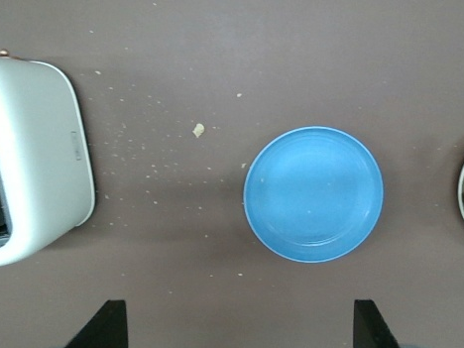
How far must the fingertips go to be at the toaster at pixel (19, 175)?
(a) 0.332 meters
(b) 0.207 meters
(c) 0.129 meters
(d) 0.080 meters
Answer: (a) 0.332 meters
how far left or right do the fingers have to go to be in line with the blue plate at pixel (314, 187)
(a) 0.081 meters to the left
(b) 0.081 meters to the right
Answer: (b) 0.081 meters to the right
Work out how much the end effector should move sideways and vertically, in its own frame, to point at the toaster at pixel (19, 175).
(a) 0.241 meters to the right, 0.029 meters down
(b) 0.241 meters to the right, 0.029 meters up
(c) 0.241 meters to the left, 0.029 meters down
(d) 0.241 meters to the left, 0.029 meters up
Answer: (d) 0.241 meters to the left, 0.029 meters up
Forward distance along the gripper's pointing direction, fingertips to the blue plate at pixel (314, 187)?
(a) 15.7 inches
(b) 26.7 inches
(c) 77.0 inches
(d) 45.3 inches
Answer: (a) 15.7 inches
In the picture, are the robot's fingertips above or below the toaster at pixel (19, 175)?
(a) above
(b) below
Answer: (b) below
